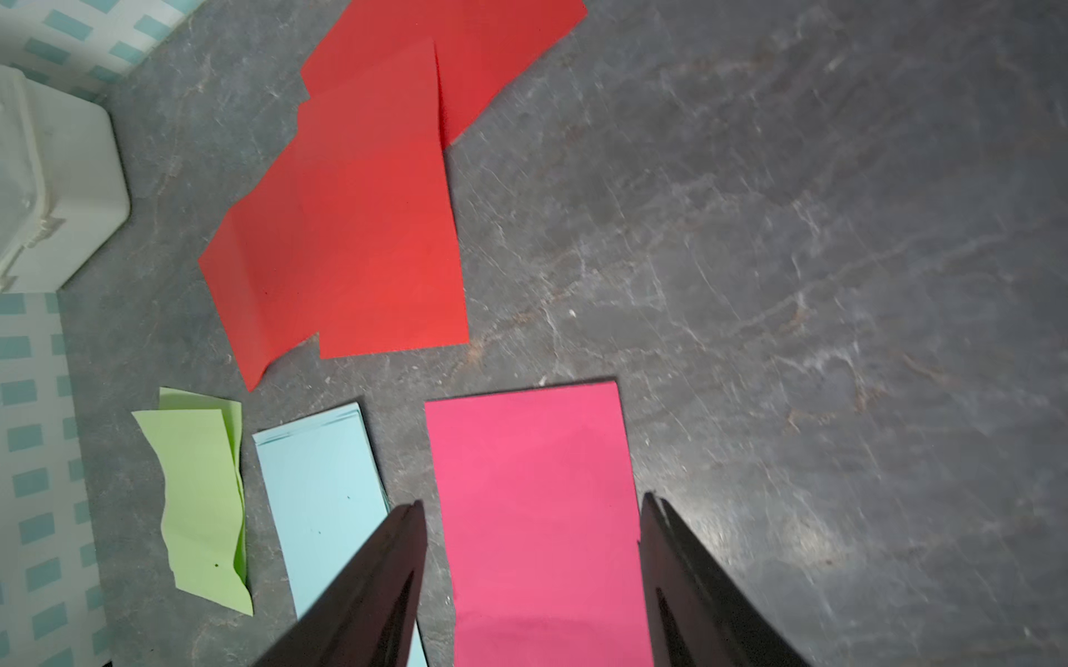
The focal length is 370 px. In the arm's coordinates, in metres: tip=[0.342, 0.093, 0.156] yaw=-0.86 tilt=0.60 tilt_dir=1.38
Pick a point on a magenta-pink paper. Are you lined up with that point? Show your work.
Magenta-pink paper: at (532, 491)
Spot straight below the gripper: (620, 411)
Error right in the image ≈ -0.060 m
Error up in the image ≈ -0.057 m
Image right, in the arm's axes = (cos(yaw), sin(yaw)) = (cos(-0.86), sin(-0.86)) = (0.652, -0.758)
Image up, in the arm's axes = (-sin(yaw), cos(yaw)) = (0.758, 0.652)
Move = error right × image right + error up × image up = -0.060 × (0.652, -0.758) + (-0.057) × (0.758, 0.652) = (-0.082, 0.008) m
Goal = tip + move = (0.342, 0.093) + (-0.082, 0.008) = (0.260, 0.101) m
Distance to move = √((-0.082)² + 0.008²) = 0.082 m
Lined up (within 0.02 m)? 0.082 ≥ 0.02, so no
